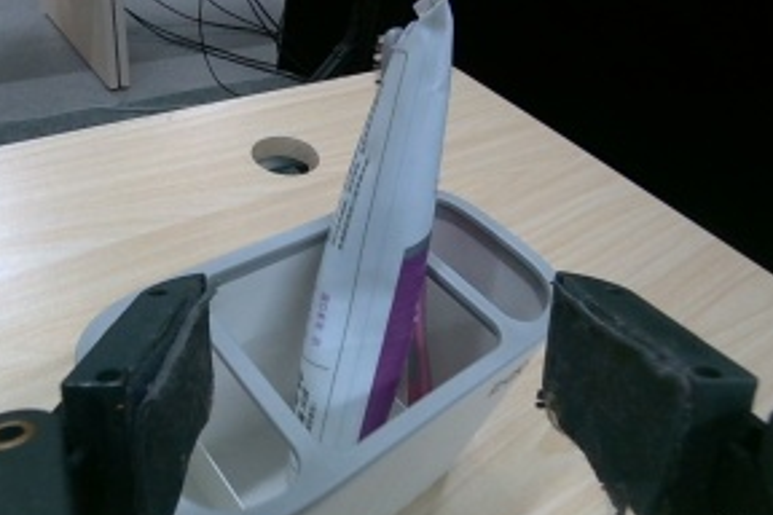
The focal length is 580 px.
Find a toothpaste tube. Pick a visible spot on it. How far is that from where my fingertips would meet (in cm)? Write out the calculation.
Where the fingertips would meet: pixel (385, 309), depth: about 11.4 cm
Toothpaste tube: pixel (377, 248), depth: about 18.0 cm
Forward = object depth - fingertip depth = 18.0 - 11.4 = 6.6 cm
Right of the fingertips: about 0.3 cm
Down from the fingertips: about -1.5 cm
Total distance = sqrt(forward^2 + right^2 + down^2) = sqrt(6.6^2 + 0.3^2 + (-1.5)^2) = 6.8 cm
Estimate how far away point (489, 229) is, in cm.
21.5
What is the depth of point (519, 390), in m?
0.310
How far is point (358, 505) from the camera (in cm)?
16.7
